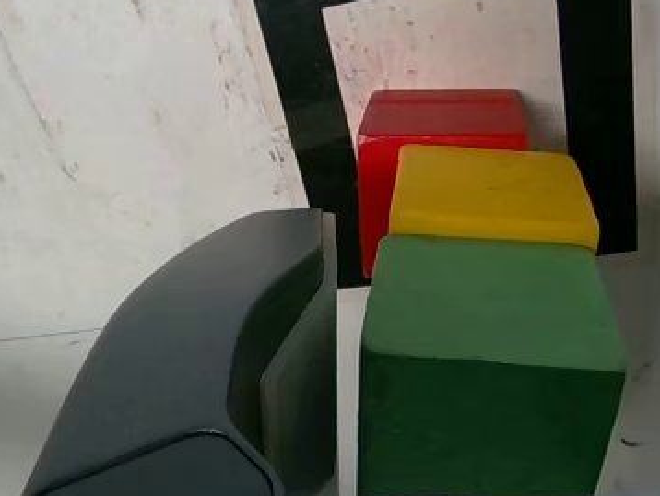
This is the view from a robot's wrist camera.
Operator: Could you check if the point at (498,135) is closer to the camera than 9 centimetres?
Robot: No.
Operator: Which one is closer to the lens, the point at (144,153) or the point at (518,43), in this image?
Robot: The point at (518,43).
Operator: Which is the more faraway one, the point at (437,70) or the point at (614,471)?
Robot: The point at (614,471).
Operator: What depth does the camera see the point at (61,113) at (centimeters)?
Robot: 22.8 centimetres.
Operator: How far away does the point at (67,292) sit from the point where this was shot (centimeters)?
Robot: 26.1 centimetres.
Operator: Checking: how far is the point at (498,135) from the point at (61,113) (centimeters)?
Robot: 13.6 centimetres.
